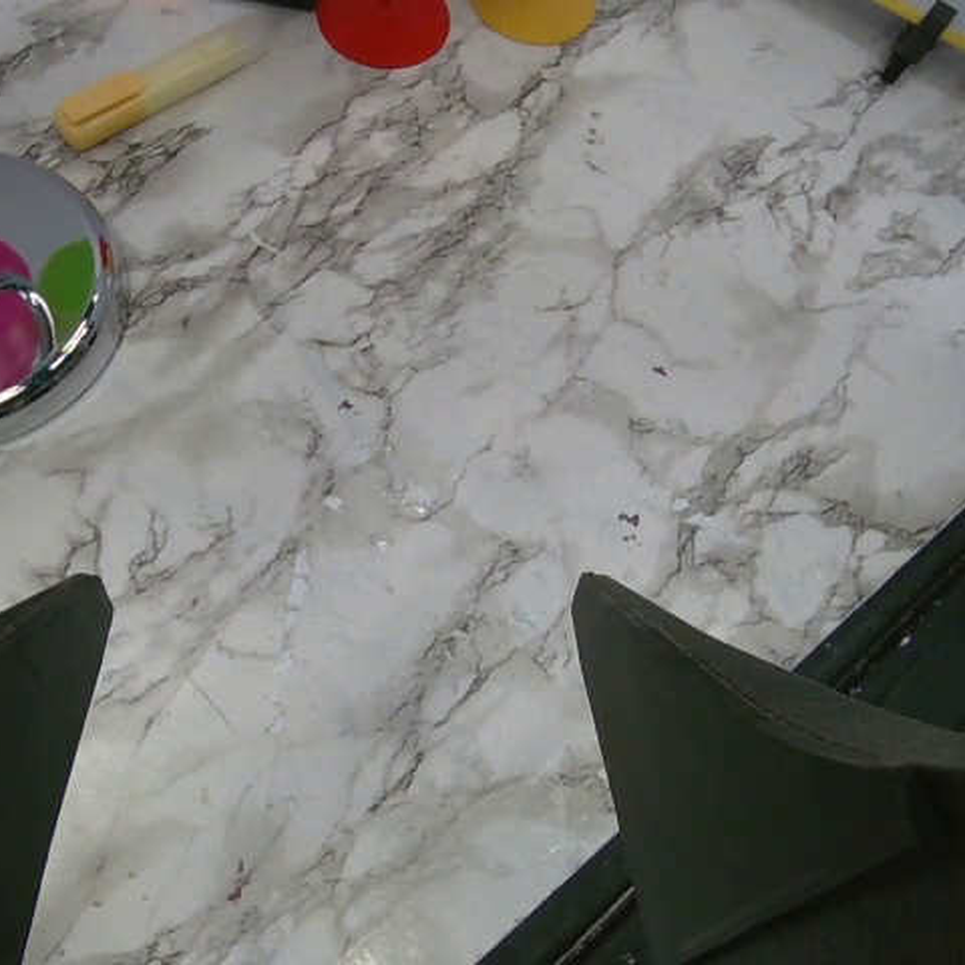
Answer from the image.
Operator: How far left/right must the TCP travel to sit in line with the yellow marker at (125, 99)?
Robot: Left 11.7 centimetres.
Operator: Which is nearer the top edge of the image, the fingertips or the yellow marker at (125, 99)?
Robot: The yellow marker at (125, 99).
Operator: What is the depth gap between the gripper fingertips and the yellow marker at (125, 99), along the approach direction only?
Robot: About 31.7 centimetres.
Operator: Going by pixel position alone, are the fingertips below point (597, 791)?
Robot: No.
